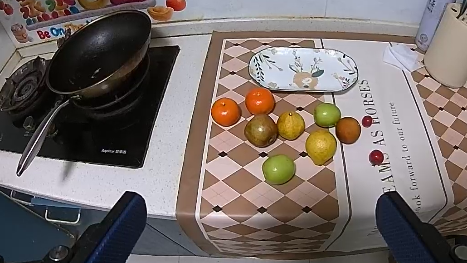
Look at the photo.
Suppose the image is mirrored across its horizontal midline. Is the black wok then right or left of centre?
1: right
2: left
2
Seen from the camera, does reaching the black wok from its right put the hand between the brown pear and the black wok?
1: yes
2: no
1
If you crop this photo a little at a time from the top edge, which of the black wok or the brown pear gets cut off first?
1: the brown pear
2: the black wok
2
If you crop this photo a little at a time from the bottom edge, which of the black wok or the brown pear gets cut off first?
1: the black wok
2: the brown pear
2
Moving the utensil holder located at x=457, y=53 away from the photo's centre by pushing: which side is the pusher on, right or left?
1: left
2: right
1
